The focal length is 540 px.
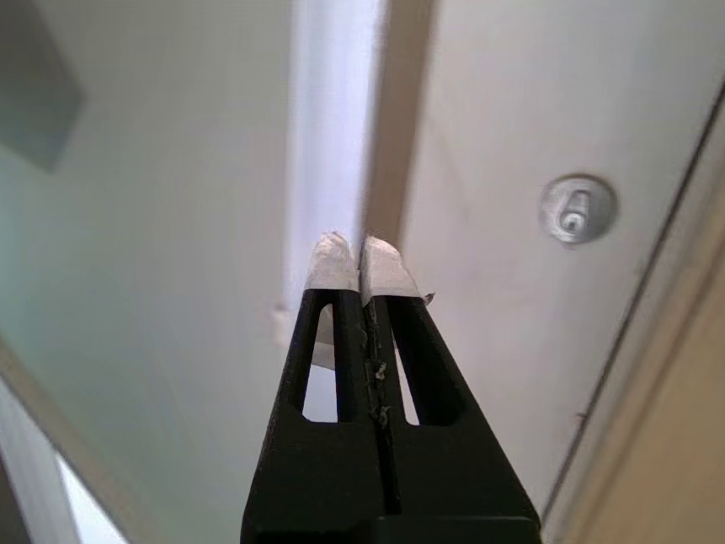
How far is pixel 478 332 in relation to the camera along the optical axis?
0.463m

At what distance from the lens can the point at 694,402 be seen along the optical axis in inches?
10.34

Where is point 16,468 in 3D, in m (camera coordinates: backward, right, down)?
(-0.765, -0.521, 0.296)

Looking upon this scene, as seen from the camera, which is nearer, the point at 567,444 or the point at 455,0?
the point at 455,0

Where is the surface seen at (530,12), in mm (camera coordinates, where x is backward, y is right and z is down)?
(-356, 105, -164)

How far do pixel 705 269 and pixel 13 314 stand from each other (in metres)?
0.555

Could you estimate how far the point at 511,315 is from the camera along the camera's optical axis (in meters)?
0.445

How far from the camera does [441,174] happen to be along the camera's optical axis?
42.2 cm

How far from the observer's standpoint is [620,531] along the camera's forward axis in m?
0.307

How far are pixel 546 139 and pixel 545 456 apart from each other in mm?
271

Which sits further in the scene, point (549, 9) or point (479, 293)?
point (479, 293)

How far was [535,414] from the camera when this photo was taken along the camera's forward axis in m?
0.472

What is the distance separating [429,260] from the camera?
0.455m

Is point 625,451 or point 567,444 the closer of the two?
point 625,451

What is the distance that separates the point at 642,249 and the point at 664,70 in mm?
113

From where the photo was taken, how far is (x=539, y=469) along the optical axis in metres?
0.493

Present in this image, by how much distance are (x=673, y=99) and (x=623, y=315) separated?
0.484 feet
